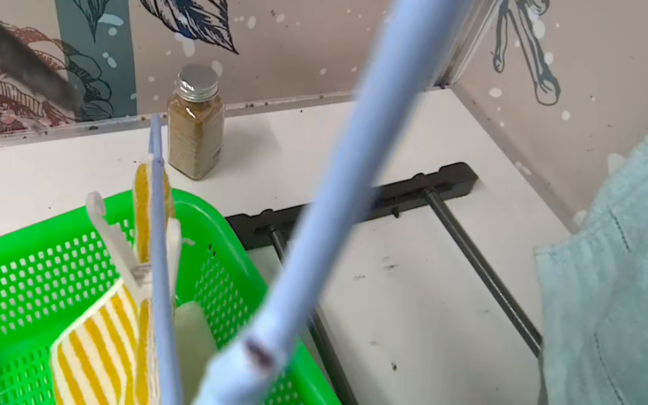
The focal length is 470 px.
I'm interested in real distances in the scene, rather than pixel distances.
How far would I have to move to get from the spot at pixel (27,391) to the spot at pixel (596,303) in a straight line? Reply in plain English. The estimated distance from the spot at pixel (596,303) to the spot at pixel (27,391) is 0.413m.
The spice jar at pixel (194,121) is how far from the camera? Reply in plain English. Looking through the camera, the spice jar at pixel (194,121) is about 0.466m away.
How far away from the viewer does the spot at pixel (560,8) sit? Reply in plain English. The range from the camera to the spot at pixel (560,8) is 0.638m.
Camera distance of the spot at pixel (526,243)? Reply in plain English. In this image, the depth of the spot at pixel (526,243) is roughly 0.590m.
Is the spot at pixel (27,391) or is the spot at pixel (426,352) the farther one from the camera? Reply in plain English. Given the spot at pixel (27,391) and the spot at pixel (426,352), the farther one from the lens is the spot at pixel (426,352).
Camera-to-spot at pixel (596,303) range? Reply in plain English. The spot at pixel (596,303) is at a depth of 0.368m.
